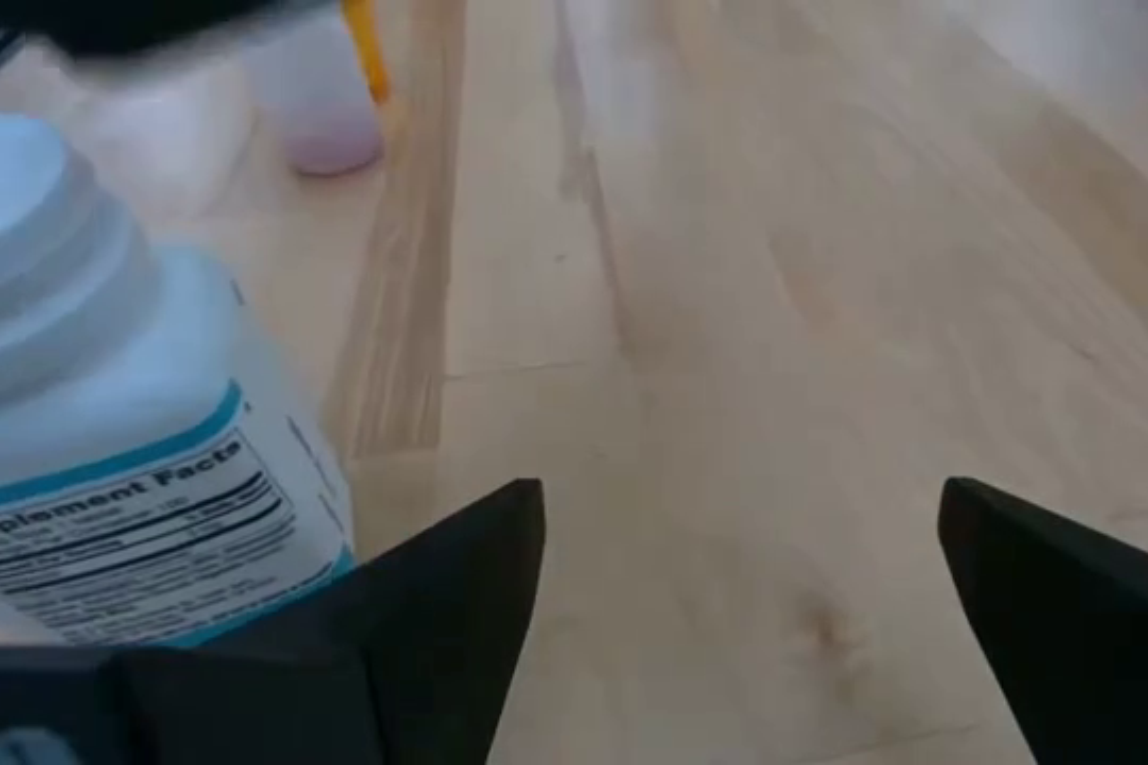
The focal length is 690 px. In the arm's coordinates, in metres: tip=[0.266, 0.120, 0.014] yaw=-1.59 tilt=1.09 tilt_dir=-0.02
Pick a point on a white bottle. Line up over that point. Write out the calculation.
White bottle: pixel (173, 417)
Going straight down, the gripper lands at: (730, 589)
Error right in the picture ~ -0.074 m
Error up in the picture ~ -0.005 m, after correcting for the viewing angle (in raw pixels, the point is above the landing spot)
Picture right, in the arm's axes = (cos(yaw), sin(yaw)) = (cos(-1.59), sin(-1.59)) = (-0.019, -1.000)
Picture up, in the arm's axes = (-sin(yaw), cos(yaw)) = (1.000, -0.019)
Move = error right * picture right + error up * picture up = -0.074 * (-0.019, -1.000) + (-0.005) * (1.000, -0.019) = (-0.004, 0.074) m
New position = tip + move = (0.266, 0.120) + (-0.004, 0.074) = (0.262, 0.194) m
Length of the move = sqrt((-0.004)**2 + 0.074**2) = 0.074 m
Already lined up (within 0.02 m)? 0.074 >= 0.02, so no
